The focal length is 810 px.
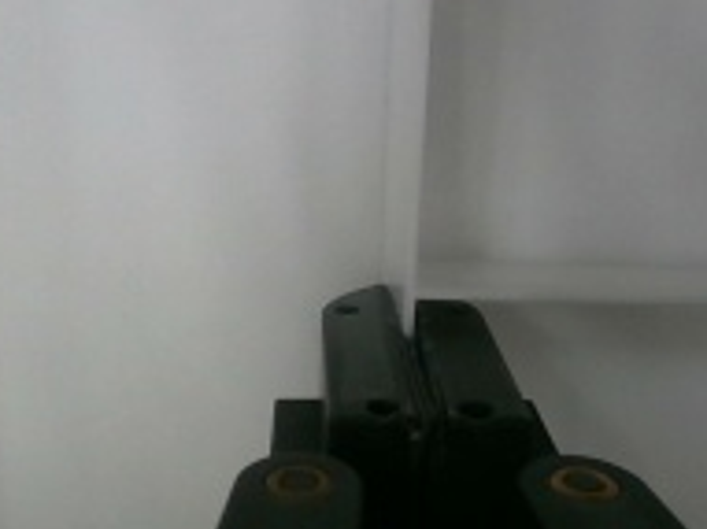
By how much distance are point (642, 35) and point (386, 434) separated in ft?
0.261

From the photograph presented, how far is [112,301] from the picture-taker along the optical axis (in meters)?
0.128

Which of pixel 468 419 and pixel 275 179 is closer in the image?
pixel 468 419

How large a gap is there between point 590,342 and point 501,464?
6.6 centimetres

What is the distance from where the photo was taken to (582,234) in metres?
0.134

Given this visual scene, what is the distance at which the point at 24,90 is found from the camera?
11.6 cm

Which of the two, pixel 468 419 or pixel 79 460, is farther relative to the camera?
pixel 79 460

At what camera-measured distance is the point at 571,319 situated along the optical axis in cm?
13.6

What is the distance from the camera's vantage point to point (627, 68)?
126mm

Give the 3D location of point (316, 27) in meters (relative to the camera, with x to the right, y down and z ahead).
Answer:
(-0.005, -0.034, 0.117)

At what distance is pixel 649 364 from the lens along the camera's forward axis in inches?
5.53

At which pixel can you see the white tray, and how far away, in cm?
[86,157], 12.0 cm

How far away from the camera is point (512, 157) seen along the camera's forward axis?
0.423 feet

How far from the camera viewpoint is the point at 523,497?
0.071 metres

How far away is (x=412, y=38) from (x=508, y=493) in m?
0.066

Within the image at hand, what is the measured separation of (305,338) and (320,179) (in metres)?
0.027

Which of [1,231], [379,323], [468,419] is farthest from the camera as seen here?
[1,231]

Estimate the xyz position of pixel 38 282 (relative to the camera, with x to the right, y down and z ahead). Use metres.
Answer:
(-0.050, 0.003, 0.126)
